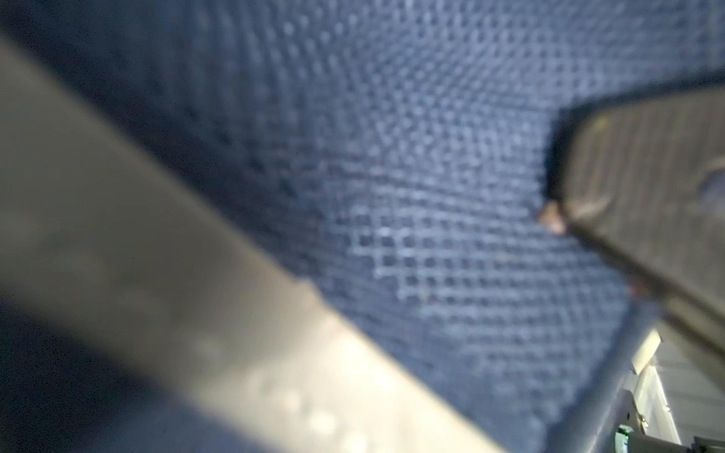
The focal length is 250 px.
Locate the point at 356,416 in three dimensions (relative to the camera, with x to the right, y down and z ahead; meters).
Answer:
(-0.001, 0.019, 0.028)

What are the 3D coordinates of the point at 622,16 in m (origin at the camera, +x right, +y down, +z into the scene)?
(0.045, -0.034, 0.044)

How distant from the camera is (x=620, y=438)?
0.319 metres

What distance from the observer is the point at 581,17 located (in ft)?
0.147

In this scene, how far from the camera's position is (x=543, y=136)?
0.151 feet

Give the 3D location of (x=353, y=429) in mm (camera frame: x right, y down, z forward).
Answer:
(-1, 20, 27)

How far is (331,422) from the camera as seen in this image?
1.06 inches

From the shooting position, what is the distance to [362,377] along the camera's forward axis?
0.030 metres

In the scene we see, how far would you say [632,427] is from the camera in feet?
1.180

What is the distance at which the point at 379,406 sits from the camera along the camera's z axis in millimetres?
29

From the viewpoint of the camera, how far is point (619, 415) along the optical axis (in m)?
0.353

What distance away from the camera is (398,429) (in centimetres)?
3.0
